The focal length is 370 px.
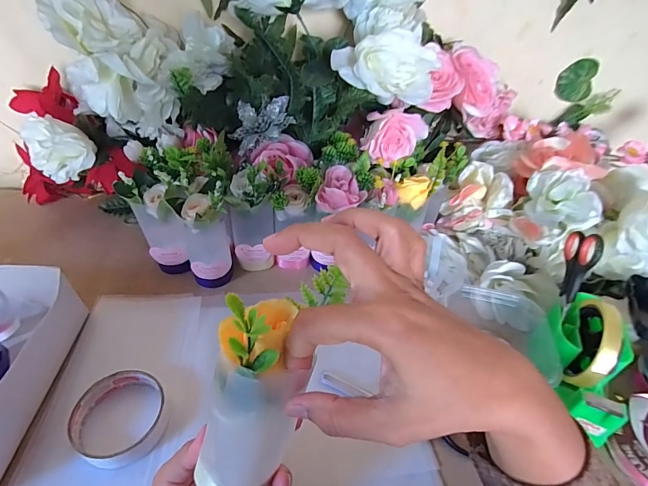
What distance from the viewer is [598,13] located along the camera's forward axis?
50.8 cm

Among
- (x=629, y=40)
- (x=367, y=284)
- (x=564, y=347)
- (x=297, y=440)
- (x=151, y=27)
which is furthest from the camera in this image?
(x=629, y=40)

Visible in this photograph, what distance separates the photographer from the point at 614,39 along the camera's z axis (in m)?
0.534

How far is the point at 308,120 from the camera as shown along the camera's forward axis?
490mm

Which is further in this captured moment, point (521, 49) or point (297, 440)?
point (521, 49)

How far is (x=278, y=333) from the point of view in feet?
0.649

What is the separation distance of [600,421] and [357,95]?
400 millimetres

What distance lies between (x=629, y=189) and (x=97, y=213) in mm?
768

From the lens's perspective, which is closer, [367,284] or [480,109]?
[367,284]

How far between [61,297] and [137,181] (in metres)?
0.153

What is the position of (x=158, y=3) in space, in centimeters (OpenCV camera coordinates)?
(-20.9, -30.1, 46.6)

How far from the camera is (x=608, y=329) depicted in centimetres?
35.2

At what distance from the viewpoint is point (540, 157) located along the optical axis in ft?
1.598

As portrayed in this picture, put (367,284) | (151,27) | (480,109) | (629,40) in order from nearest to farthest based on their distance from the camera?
(367,284)
(151,27)
(480,109)
(629,40)

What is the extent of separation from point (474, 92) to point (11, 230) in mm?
687

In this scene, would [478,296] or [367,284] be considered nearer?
[367,284]

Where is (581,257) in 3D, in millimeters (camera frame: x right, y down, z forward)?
(272, 15, 392)

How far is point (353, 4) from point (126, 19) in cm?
26.4

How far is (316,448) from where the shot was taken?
1.113 feet

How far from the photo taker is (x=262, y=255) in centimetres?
50.3

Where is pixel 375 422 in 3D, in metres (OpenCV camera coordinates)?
(0.025, 0.086, 0.177)

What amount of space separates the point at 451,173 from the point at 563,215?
145mm

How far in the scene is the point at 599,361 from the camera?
35.1 centimetres
